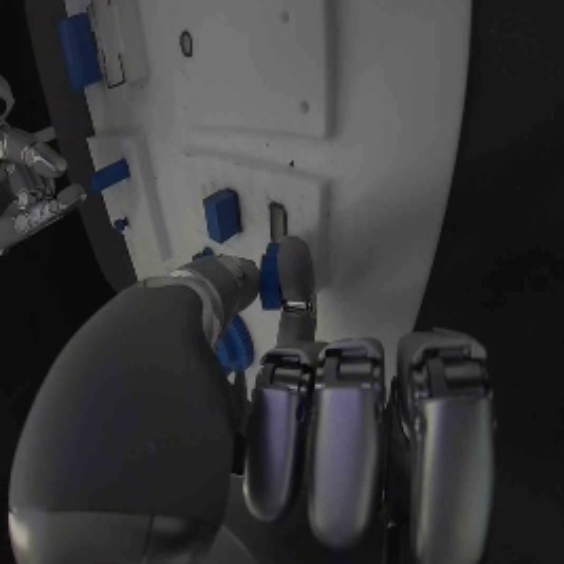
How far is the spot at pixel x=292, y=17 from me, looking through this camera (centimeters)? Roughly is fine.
10 cm.
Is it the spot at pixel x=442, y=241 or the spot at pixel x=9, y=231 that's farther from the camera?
The spot at pixel x=9, y=231.
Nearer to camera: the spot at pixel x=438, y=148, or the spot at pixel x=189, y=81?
The spot at pixel x=438, y=148.
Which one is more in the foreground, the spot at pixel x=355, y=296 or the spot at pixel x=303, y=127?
The spot at pixel x=303, y=127.
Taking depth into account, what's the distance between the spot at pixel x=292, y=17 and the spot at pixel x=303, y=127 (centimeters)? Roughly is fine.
4 cm.
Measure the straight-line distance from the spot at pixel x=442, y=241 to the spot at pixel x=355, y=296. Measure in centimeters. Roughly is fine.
5 cm.
